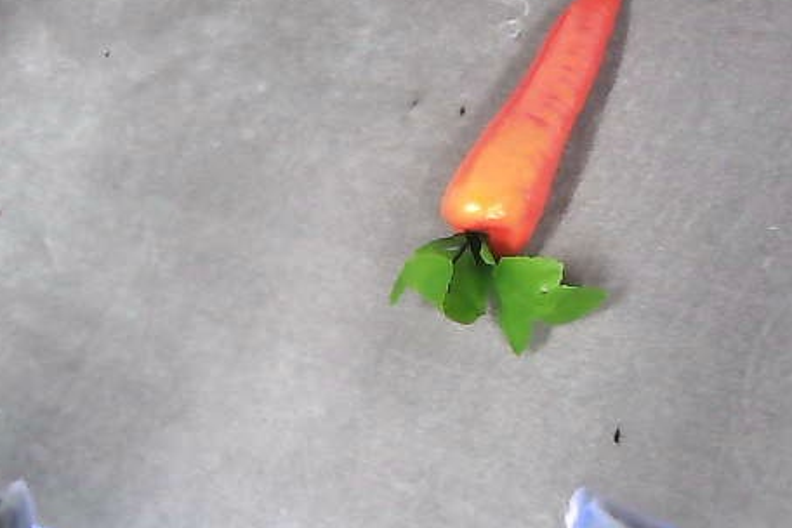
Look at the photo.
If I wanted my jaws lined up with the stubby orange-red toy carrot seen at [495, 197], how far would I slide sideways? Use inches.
right: 3.0in
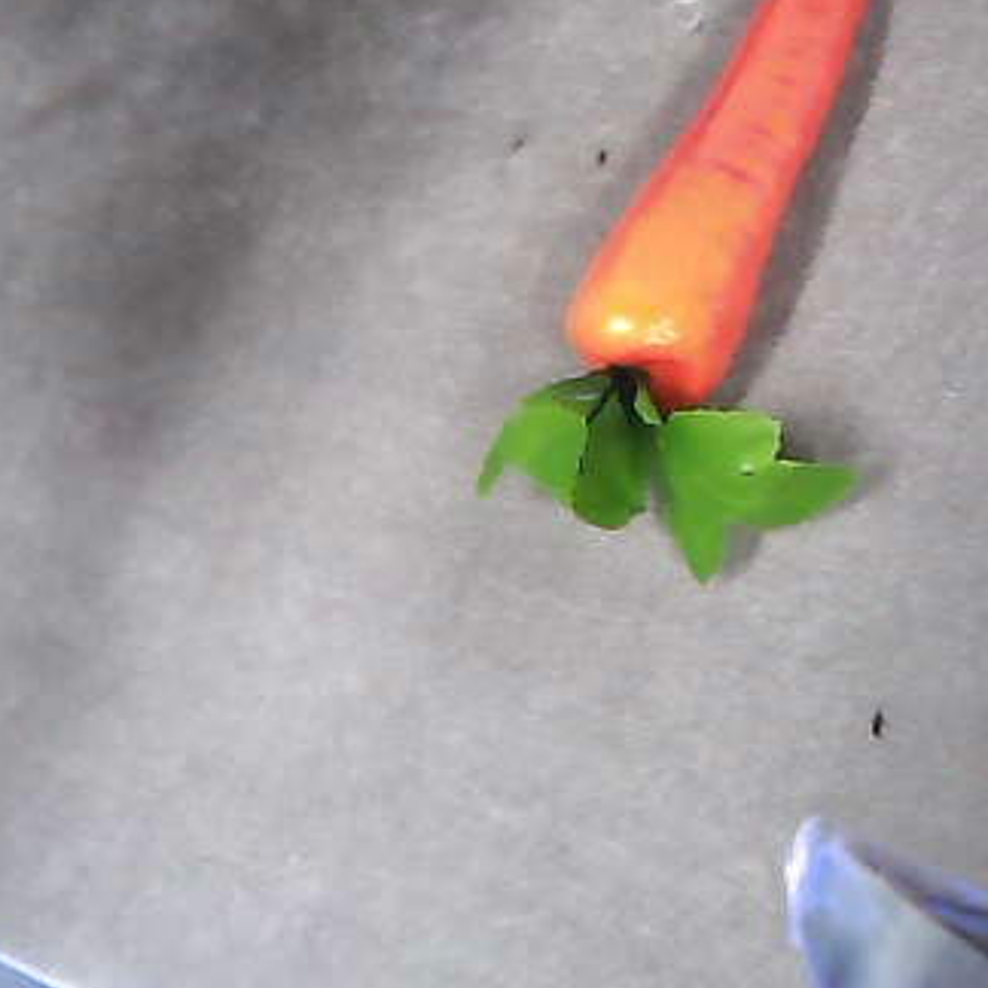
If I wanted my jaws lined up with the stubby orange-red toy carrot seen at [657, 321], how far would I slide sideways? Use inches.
right: 2.9in
